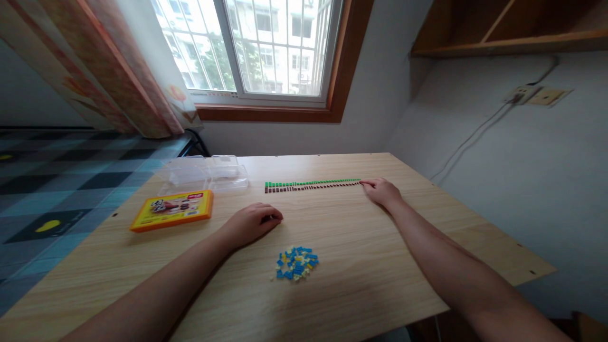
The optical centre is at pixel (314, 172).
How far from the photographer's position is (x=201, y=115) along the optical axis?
900 mm

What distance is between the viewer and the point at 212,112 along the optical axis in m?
0.90

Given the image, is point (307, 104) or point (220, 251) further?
point (307, 104)

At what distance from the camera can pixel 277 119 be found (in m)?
1.06

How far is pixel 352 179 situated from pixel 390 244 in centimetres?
26.4

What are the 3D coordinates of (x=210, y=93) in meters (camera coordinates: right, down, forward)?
(-0.638, -0.642, 0.931)

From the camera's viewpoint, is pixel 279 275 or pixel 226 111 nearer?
pixel 279 275

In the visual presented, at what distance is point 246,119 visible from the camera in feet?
3.31

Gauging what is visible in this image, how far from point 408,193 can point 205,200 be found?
57.3cm

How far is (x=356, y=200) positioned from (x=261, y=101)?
1.00 metres

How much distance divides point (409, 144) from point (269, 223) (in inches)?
48.27

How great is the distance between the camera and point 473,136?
0.81 meters

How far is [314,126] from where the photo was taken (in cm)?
117.3

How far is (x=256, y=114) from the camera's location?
988 millimetres

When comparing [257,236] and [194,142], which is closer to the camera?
[257,236]

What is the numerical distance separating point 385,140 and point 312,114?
2.151 ft

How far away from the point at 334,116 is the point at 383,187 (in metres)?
0.92

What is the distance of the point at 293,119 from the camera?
1.09 meters

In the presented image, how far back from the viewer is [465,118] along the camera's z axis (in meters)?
0.85

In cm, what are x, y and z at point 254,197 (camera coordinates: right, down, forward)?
(-16.8, 9.4, 42.0)

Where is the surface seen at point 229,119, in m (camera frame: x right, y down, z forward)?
(-0.547, -0.450, 0.974)

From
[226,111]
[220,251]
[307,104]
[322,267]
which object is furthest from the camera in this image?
[307,104]

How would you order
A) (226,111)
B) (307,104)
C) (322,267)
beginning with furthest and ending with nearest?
(307,104), (226,111), (322,267)
